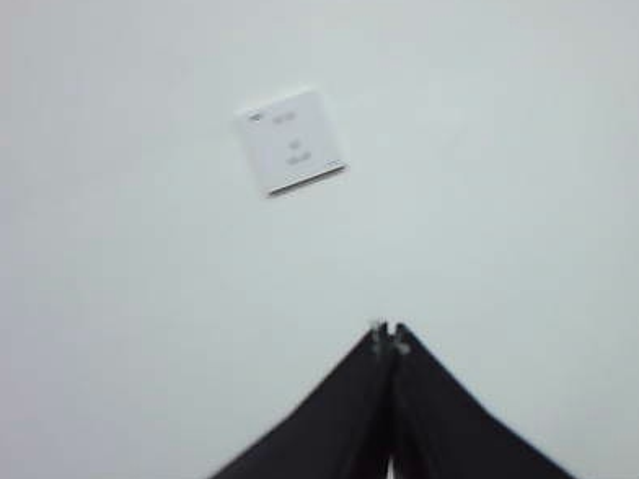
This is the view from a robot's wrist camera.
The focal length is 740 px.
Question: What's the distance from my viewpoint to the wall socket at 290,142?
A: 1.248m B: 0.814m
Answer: B

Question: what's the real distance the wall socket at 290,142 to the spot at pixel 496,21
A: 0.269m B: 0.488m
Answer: A

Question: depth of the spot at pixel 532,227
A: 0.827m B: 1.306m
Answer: A

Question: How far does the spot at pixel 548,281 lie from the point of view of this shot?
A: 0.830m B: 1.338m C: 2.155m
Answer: A

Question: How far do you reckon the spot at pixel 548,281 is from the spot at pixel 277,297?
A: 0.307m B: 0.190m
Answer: A

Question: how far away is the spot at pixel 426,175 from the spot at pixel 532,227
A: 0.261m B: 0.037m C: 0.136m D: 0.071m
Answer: C

